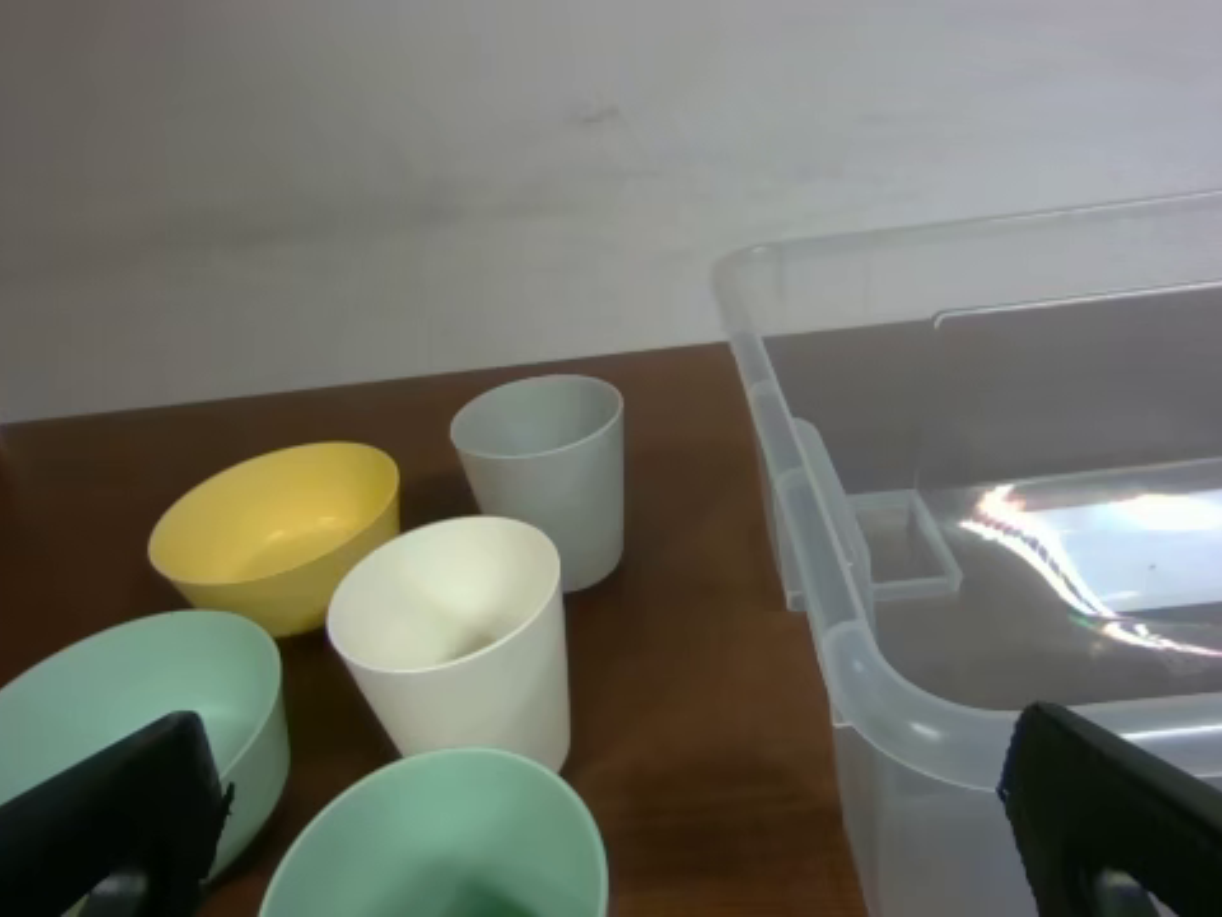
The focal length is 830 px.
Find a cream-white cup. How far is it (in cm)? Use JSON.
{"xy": [446, 607], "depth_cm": 30.9}
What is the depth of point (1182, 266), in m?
0.342
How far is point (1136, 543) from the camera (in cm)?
36.0
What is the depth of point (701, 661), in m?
0.340
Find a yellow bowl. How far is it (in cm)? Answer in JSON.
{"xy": [258, 538], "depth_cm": 44.4}
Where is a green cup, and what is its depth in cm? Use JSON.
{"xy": [456, 836], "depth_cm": 21.5}
